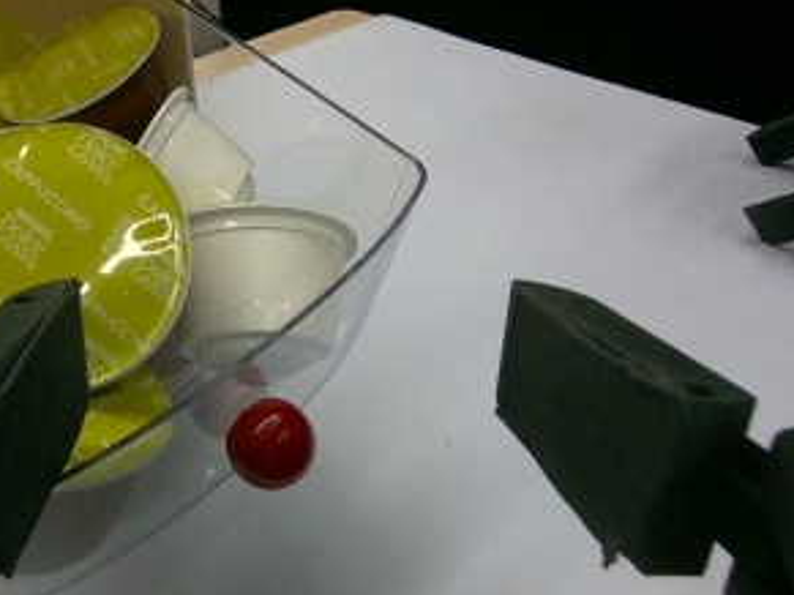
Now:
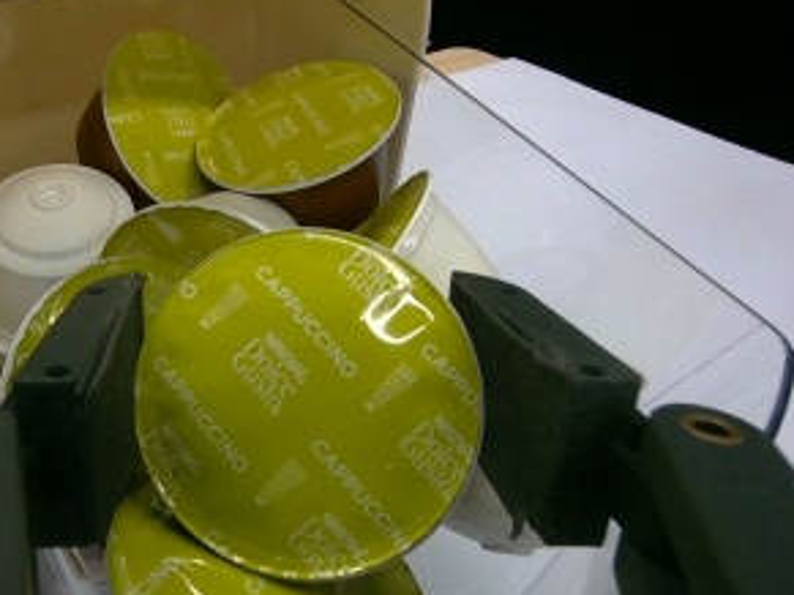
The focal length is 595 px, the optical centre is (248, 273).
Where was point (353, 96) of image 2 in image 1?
[121, 34]
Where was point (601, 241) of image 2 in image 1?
[454, 167]
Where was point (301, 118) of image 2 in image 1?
[79, 57]
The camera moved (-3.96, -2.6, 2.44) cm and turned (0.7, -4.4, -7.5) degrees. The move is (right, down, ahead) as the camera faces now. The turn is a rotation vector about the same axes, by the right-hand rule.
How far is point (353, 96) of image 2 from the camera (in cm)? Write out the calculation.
Match in image 1: (121, 34)
Lens distortion: small
Without the rotation = (121, 34) rotated by (-0.7, 4.4, 7.5) degrees = (200, 34)
Shift in x = 200 - 353 = -153 px
Pixels from centre = 200 - 248 = -48 px
Depth = (focal length * move right - pixels from centre * move ahead) / shift = (595 * (-3.96) - (-48) * 2.44) / (-153) = (-2356.2 - (-117.12)) / (-153) = -2239.08 / (-153) = 14.6 cm
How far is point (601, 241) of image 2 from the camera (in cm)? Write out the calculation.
Match in image 1: (454, 167)
Lens distortion: small
Without the rotation = (454, 167) rotated by (-0.7, 4.4, 7.5) degrees = (518, 203)
Shift in x = 518 - 601 = -83 px
Pixels from centre = 518 - 248 = 270 px
Depth = (focal length * move right - pixels from centre * move ahead) / shift = (595 * (-3.96) - 270 * 2.44) / (-83) = (-2356.2 - 658.8) / (-83) = -3015 / (-83) = 36.3 cm
